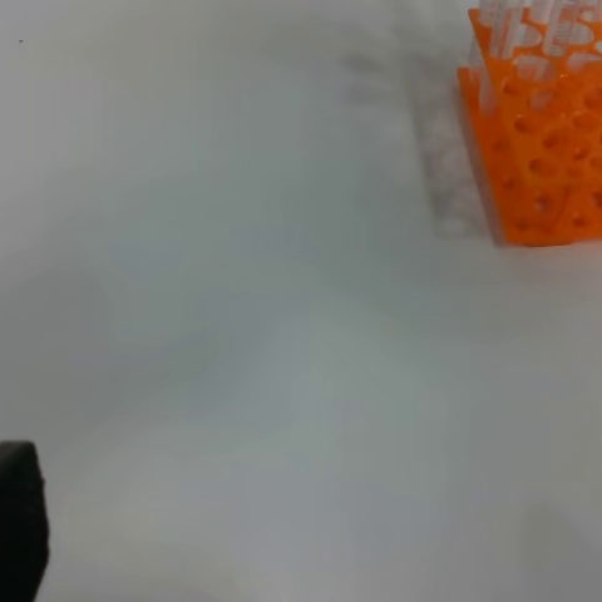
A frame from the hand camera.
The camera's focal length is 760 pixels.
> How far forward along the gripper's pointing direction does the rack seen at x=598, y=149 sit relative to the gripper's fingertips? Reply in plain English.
About 279 millimetres along the axis.
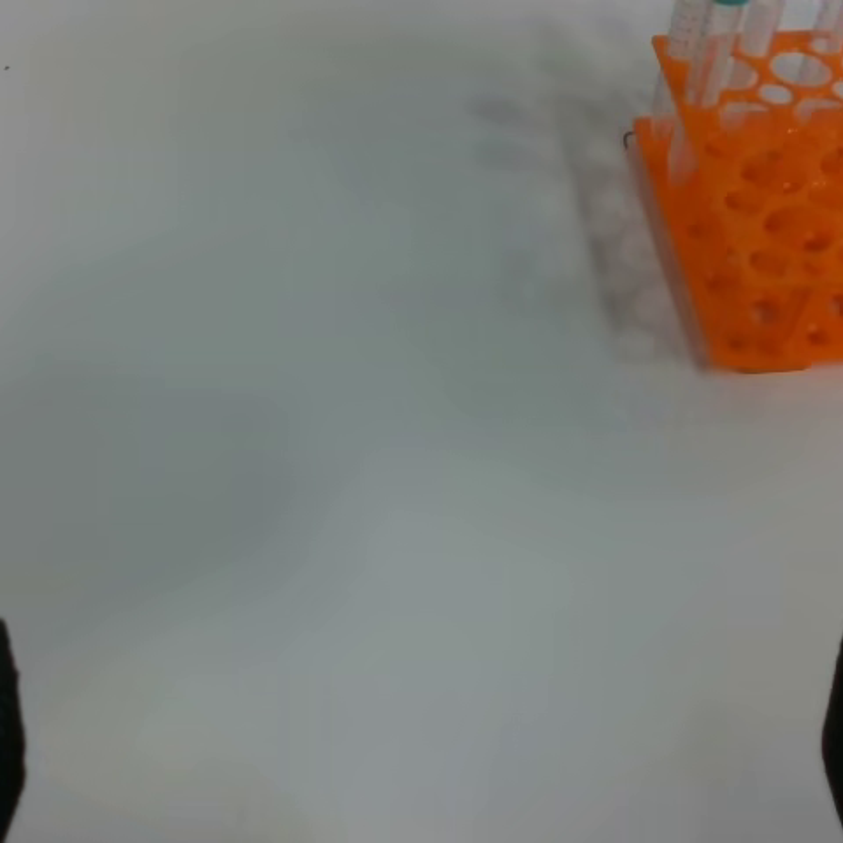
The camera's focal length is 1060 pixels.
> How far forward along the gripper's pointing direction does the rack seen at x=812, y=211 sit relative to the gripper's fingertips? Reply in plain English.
About 283 millimetres along the axis.
